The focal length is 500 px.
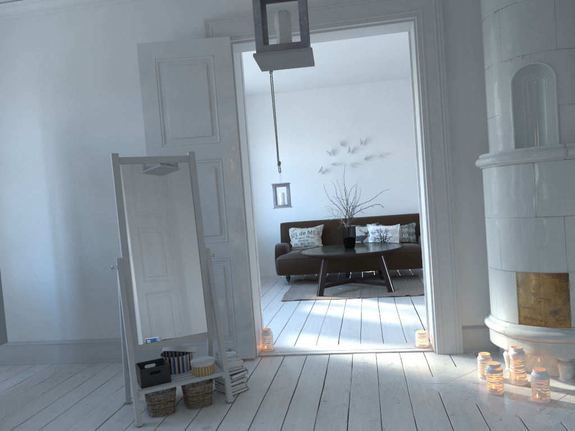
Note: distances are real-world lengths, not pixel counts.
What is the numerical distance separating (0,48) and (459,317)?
4.02 meters

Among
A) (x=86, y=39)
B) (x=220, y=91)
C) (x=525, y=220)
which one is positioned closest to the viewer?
(x=525, y=220)

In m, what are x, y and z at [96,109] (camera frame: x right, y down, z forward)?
(-1.46, -0.88, 3.82)

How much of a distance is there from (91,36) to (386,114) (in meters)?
4.64

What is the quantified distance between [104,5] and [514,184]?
3.18 metres

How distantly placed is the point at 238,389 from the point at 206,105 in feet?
6.40

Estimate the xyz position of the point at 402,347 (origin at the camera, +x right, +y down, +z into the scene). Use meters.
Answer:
(0.84, 0.90, 3.66)

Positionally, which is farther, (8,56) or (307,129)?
(307,129)

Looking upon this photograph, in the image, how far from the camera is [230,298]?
11.9 ft

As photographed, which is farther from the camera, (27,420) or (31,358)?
(31,358)

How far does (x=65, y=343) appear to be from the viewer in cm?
395

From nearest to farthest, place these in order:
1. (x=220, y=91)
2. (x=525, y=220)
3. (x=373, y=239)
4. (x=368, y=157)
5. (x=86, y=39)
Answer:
(x=525, y=220) → (x=220, y=91) → (x=86, y=39) → (x=373, y=239) → (x=368, y=157)

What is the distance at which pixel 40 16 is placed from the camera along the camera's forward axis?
3.85 meters

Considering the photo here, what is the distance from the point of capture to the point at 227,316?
3.64 m

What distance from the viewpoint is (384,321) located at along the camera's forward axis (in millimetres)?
4485

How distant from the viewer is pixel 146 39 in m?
3.73

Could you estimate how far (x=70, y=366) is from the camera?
3.85 metres

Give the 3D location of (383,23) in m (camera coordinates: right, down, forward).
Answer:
(0.66, -1.39, 3.45)

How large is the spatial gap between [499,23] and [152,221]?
2.36 metres

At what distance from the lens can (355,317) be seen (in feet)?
15.4

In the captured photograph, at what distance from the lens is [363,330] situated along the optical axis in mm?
4252

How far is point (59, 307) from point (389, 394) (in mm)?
2663

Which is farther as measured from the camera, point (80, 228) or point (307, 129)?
point (307, 129)
